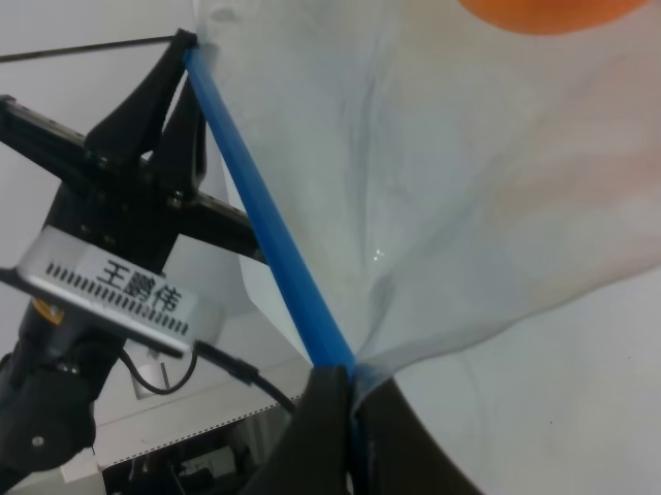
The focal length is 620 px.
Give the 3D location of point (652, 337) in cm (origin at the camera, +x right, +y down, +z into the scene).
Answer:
(10.4, 2.8, 20.1)

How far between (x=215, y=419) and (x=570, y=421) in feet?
3.894

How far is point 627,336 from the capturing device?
8.30 inches

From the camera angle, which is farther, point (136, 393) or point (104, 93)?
point (136, 393)

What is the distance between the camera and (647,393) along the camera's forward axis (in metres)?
0.209

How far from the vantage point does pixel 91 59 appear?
0.733 meters

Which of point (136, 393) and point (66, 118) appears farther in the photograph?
point (136, 393)

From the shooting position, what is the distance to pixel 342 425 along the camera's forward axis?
9.3 centimetres

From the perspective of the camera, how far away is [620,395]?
0.723 ft

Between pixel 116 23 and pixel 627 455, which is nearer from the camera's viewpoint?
pixel 627 455

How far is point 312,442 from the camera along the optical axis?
8.8 centimetres

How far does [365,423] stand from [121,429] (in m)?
1.307

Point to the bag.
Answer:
(465, 186)

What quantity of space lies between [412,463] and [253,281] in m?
0.688

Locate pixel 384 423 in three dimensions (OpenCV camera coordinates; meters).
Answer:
(0.008, 0.026, 0.093)

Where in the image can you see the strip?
(271, 249)

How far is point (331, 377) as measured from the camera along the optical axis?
0.108m

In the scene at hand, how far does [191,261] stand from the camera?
0.958 metres

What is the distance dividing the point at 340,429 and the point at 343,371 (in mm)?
20
